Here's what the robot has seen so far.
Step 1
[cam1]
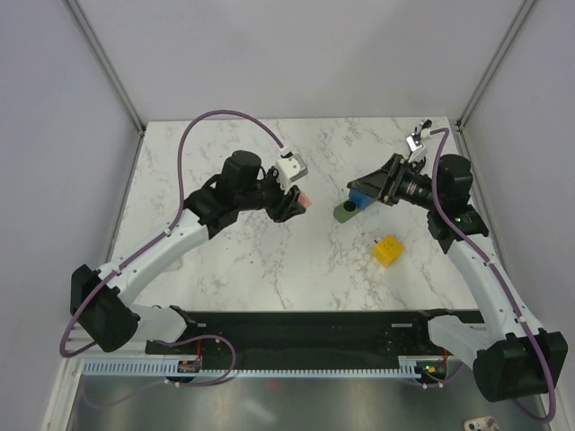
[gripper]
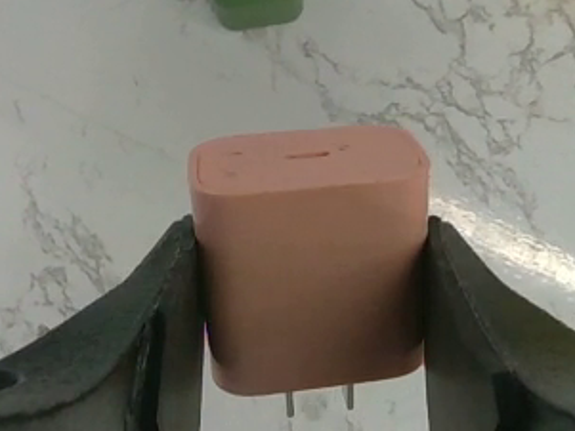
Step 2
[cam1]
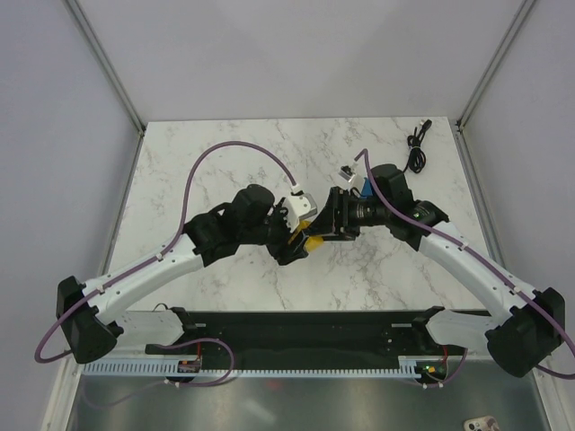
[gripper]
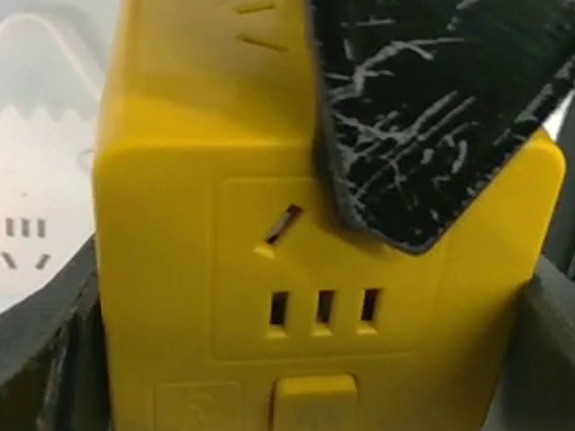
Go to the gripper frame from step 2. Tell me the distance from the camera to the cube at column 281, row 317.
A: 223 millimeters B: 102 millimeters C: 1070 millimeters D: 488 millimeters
B
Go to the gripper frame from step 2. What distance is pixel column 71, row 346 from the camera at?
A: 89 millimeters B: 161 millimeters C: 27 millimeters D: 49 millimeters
A
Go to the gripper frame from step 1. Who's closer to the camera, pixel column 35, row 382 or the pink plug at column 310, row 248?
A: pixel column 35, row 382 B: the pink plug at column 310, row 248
A
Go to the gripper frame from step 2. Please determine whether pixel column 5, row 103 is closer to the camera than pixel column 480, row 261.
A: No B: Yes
A
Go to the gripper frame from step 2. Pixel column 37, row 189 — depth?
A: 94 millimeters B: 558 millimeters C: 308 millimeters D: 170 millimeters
C
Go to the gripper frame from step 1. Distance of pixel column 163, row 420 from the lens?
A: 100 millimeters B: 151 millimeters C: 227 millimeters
A
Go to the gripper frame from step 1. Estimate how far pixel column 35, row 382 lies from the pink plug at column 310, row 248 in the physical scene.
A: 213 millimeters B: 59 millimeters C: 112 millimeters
B
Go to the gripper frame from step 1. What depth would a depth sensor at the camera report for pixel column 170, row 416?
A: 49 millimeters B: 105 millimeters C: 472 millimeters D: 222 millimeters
B
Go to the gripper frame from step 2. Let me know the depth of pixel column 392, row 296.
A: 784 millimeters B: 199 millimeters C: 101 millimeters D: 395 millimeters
C
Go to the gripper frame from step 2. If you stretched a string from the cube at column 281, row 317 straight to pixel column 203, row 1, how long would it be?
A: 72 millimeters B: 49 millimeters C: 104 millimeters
B
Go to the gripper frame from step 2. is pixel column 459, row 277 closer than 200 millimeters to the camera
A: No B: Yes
B
